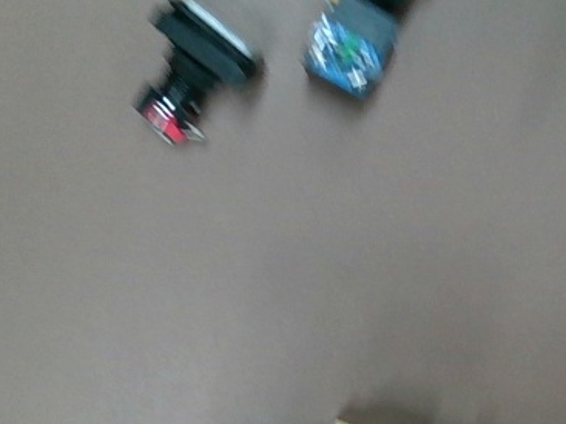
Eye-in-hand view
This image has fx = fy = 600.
point-to-point distance the surface at (36, 43)–the surface at (411, 193) (centimetres) = 20.9
sensor-to-surface at (411, 193) distance (centimetres) = 31.7
Euclidean distance the surface at (57, 213) to the surface at (303, 147) (centimetres) = 13.8
distance from camera to the surface at (65, 327) (centimetres) = 34.1
camera-to-surface at (418, 2) distance (centimetres) = 30.5
lens-to-surface at (36, 43) distance (centimetres) = 32.4
sensor-to-surface at (303, 147) distance (centimetres) = 31.8
